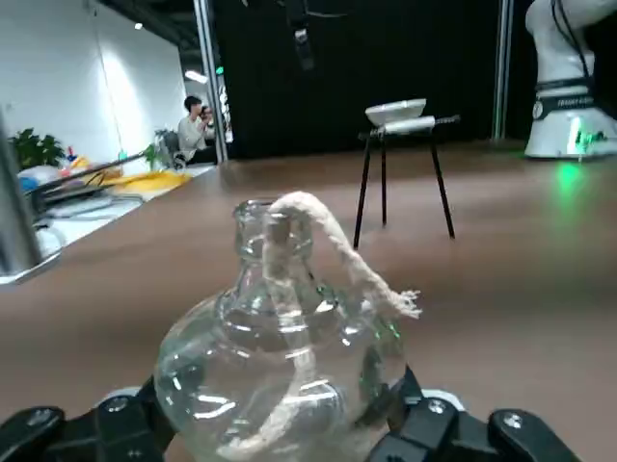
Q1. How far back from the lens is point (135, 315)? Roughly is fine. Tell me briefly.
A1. From the lens, point (135, 315) is about 0.32 m away.

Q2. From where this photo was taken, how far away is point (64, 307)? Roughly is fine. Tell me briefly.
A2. From where the picture was taken, point (64, 307) is about 0.35 m away.

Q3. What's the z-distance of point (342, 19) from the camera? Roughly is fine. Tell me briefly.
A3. The distance from the camera to point (342, 19) is 1.41 m.

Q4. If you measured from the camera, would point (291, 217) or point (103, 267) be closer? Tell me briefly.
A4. In the depth comparison of point (291, 217) and point (103, 267), the closer one is point (291, 217).

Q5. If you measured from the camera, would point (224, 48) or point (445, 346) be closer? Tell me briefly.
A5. From the camera's viewpoint, the closer of point (224, 48) and point (445, 346) is point (445, 346).

